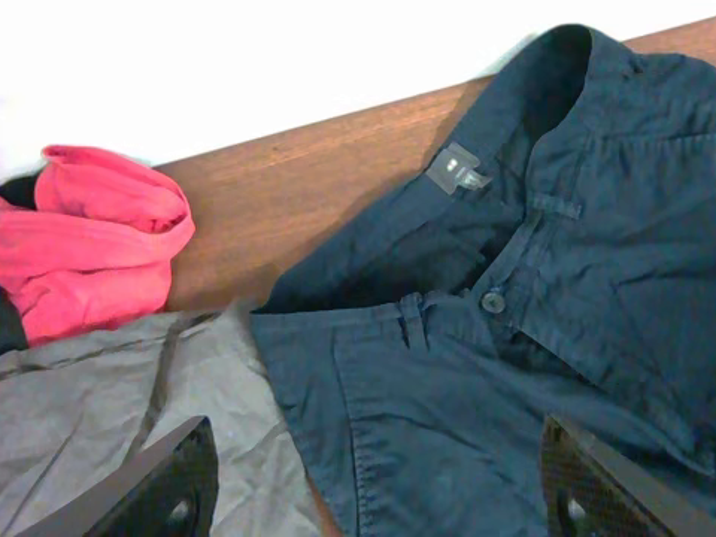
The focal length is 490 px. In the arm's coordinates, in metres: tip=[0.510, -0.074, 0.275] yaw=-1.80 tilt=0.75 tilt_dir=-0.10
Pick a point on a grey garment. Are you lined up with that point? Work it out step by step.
Grey garment: at (66, 418)
Spot straight below the gripper: (420, 422)
Offset right in the image ~ -0.253 m
Offset up in the image ~ -0.002 m
Image right, in the arm's axes = (cos(yaw), sin(yaw)) = (cos(-1.80), sin(-1.80)) = (-0.227, -0.974)
Image up, in the arm's axes = (-sin(yaw), cos(yaw)) = (0.974, -0.227)
Move = offset right * image right + offset up * image up = -0.253 * (-0.227, -0.974) + (-0.002) * (0.974, -0.227) = (0.055, 0.247) m
New position = tip + move = (0.510, -0.074) + (0.055, 0.247) = (0.565, 0.173) m
Length of the move = sqrt(0.055**2 + 0.247**2) = 0.253 m
Lined up (within 0.02 m)? 0.253 >= 0.02, so no
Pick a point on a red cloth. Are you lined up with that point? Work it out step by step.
Red cloth: at (82, 239)
Spot straight below the gripper: (420, 422)
Offset right in the image ~ -0.273 m
Offset up in the image ~ 0.139 m
Image right, in the arm's axes = (cos(yaw), sin(yaw)) = (cos(-1.80), sin(-1.80)) = (-0.227, -0.974)
Image up, in the arm's axes = (-sin(yaw), cos(yaw)) = (0.974, -0.227)
Move = offset right * image right + offset up * image up = -0.273 * (-0.227, -0.974) + 0.139 * (0.974, -0.227) = (0.197, 0.234) m
New position = tip + move = (0.510, -0.074) + (0.197, 0.234) = (0.707, 0.160) m
Length of the move = sqrt(0.197**2 + 0.234**2) = 0.306 m
Lined up (within 0.02 m)? 0.306 >= 0.02, so no
